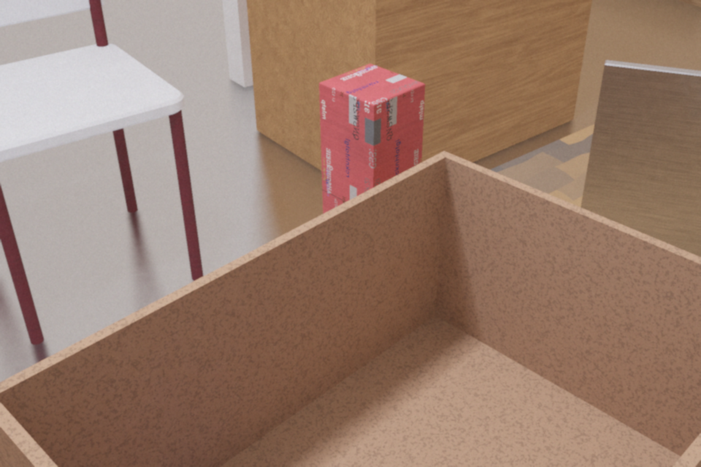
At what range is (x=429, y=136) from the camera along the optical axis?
220.8 centimetres

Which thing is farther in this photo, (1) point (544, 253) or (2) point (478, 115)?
(2) point (478, 115)

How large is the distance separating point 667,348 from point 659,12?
3302 millimetres

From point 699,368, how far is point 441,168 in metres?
0.247

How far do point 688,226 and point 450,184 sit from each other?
0.858 ft

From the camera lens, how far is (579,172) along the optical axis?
3.253 ft

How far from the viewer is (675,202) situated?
76.2 centimetres

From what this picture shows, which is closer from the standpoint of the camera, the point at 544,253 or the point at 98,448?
the point at 98,448

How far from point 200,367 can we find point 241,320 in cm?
4.2

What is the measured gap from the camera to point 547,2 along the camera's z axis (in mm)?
2276

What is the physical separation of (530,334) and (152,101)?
3.832 ft

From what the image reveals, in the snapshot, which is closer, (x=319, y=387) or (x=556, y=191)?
(x=319, y=387)

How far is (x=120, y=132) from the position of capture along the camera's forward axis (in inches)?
80.12

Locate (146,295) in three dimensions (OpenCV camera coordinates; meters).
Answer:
(-0.468, 0.143, 1.857)

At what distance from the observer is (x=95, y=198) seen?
2224mm

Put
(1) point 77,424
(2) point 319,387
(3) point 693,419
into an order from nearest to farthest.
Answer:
1. (1) point 77,424
2. (3) point 693,419
3. (2) point 319,387

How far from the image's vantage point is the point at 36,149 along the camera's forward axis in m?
1.519

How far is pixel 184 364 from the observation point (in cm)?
53.8

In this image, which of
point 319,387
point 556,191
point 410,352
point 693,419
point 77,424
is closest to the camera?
point 77,424

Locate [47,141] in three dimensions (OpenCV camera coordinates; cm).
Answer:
(-57.0, -17.4, 152.5)

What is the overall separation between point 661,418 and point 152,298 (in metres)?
1.416

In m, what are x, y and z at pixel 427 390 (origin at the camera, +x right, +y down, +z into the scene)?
(0.064, 0.131, 0.676)

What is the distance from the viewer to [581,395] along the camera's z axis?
2.175 feet
